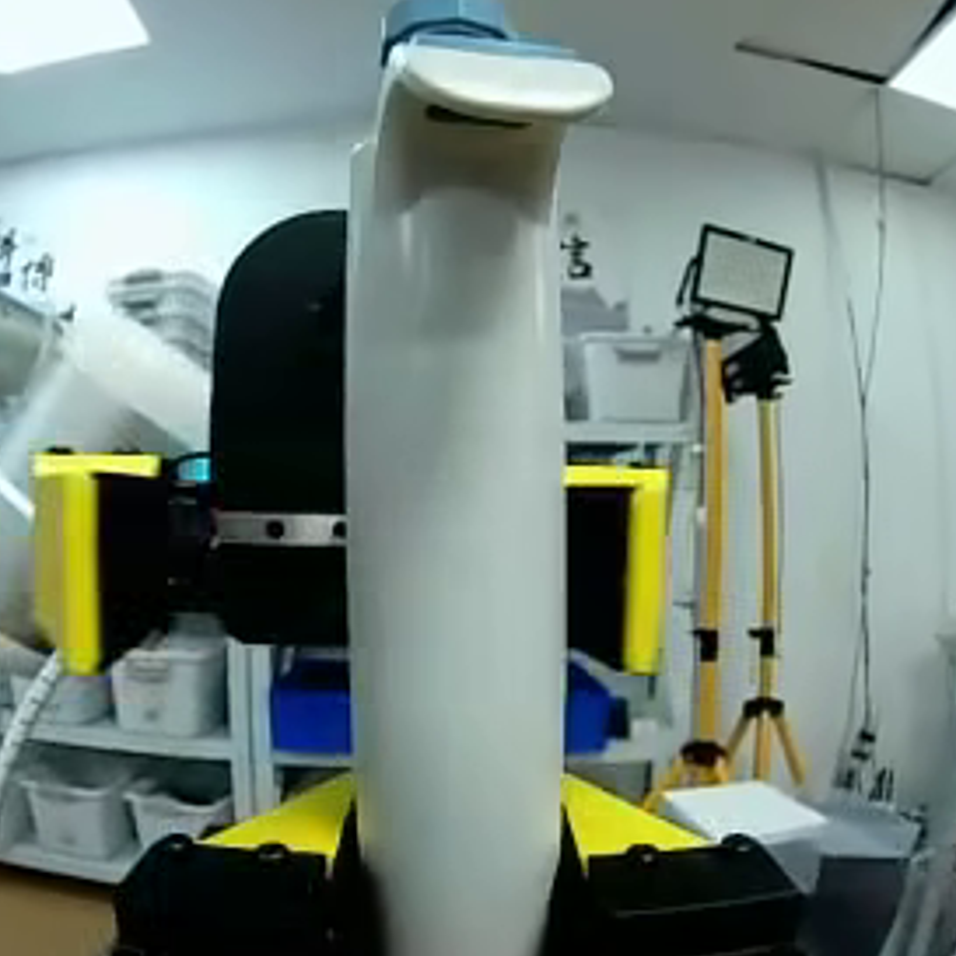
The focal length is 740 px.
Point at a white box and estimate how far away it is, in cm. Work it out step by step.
Position in the image: (639, 376)
Edge pixels: (635, 334), (635, 421)
Span in the image = 421 - 334 = 87 px
Physical span ≈ 23.2 cm
Distance = focal length × physical span / span in the image = 740 × 23.2 / 87 = 197.3 cm
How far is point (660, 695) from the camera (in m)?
2.236
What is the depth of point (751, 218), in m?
2.490
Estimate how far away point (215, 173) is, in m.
2.433
